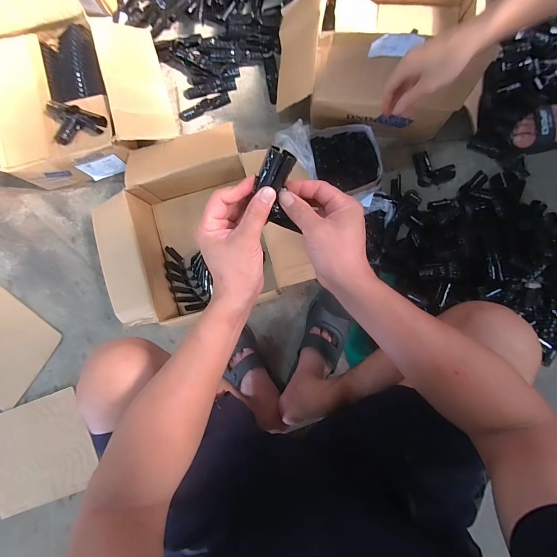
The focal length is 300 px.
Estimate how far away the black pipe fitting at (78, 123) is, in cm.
67.7
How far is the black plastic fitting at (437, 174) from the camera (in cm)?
74.0
